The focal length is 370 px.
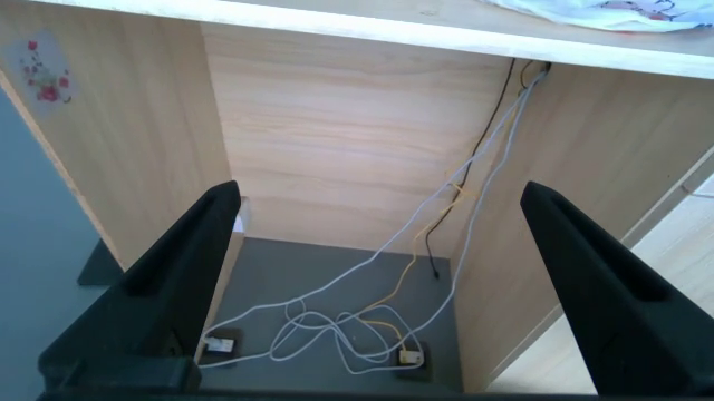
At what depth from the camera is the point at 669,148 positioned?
1.495ft

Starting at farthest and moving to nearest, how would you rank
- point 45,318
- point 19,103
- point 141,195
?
point 45,318
point 141,195
point 19,103

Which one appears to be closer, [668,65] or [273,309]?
[668,65]

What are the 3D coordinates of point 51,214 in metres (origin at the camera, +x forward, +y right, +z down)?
(1.259, -1.030, 0.013)

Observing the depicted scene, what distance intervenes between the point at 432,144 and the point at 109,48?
0.702 m

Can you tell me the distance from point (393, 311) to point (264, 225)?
494 mm

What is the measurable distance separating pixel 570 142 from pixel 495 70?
25.5 centimetres

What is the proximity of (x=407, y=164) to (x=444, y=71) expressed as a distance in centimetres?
27.0

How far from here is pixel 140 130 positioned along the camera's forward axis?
24.53 inches

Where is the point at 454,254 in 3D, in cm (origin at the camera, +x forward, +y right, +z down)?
(123.4, 32.2, 14.7)

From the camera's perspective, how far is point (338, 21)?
303mm

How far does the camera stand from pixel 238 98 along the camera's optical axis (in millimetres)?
902

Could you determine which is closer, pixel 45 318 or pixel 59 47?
pixel 59 47

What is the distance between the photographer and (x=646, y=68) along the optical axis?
314 mm

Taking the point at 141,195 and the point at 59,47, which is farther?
the point at 141,195

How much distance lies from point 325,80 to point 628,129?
1.945 feet

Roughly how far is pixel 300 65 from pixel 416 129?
31.9 cm

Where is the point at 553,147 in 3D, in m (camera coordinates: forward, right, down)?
(0.704, 0.372, -0.118)

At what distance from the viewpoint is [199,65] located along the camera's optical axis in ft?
2.622

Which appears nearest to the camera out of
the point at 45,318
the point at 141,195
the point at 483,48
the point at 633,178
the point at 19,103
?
the point at 483,48

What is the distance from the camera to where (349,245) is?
50.33 inches

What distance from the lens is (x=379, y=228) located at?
3.964 feet

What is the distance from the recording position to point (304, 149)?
1000 mm
